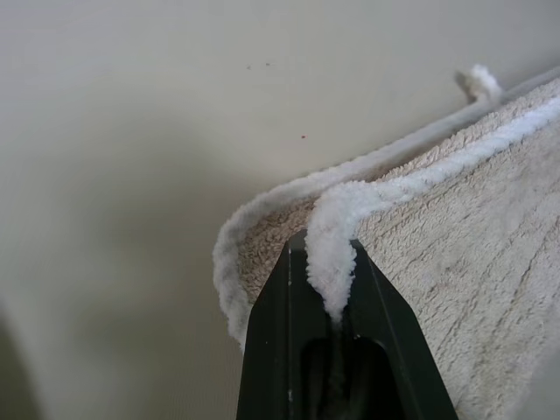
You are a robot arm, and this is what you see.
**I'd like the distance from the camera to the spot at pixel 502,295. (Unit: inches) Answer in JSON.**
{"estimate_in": 4}

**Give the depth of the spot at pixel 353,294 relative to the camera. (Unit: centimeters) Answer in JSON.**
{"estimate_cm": 7}

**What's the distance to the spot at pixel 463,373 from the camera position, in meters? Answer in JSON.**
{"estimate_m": 0.10}

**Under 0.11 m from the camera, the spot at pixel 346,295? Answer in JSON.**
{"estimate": true}

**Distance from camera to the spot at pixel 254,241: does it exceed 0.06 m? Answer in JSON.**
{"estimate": true}

